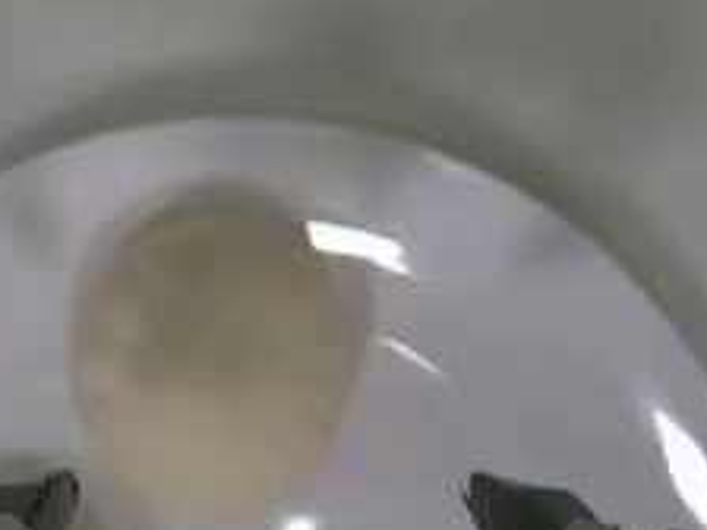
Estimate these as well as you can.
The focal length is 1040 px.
### Before the grasp: does the single bun fit within a 0.1 m grip aperture? Answer yes or no.
Yes.

